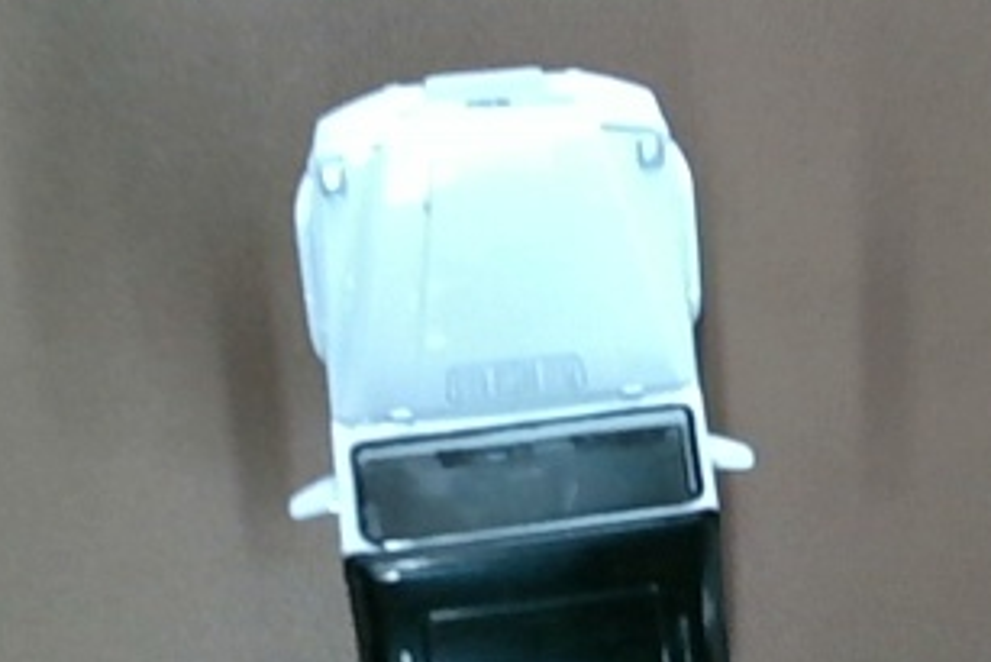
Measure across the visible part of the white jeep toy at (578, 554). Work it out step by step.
True size ~ 4.3 cm
Opposite edges: (349, 594), (718, 530)
Size in pixels = sqrt((718 - 349)**2 + (594 - 530)**2) = 375 px
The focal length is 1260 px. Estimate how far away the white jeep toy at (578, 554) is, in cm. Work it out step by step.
Depth = focal length * true size / size in pixels = 1260 * 4.3 / 375 = 14.4 cm
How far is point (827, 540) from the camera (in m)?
0.200
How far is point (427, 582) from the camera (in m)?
0.142
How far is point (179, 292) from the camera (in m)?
0.179
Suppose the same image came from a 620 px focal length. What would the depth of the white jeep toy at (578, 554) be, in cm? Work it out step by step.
Depth = focal length * true size / size in pixels = 620 * 4.3 / 375 = 7.1 cm
